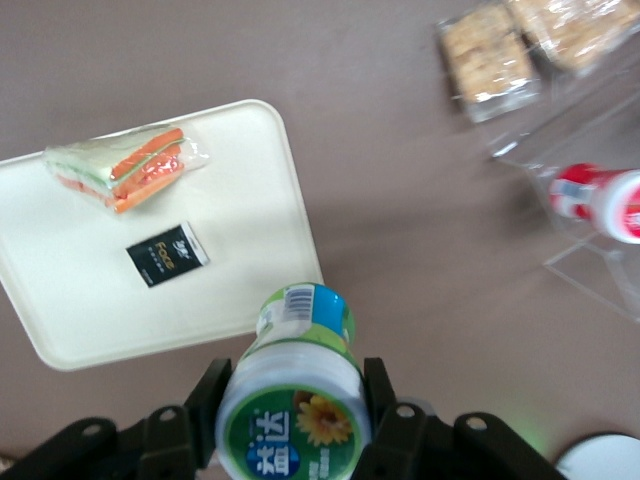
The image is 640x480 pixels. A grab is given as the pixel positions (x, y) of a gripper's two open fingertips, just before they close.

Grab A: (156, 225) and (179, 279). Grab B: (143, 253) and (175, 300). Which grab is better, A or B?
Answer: A

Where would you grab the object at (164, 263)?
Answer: [[156, 223], [186, 278]]

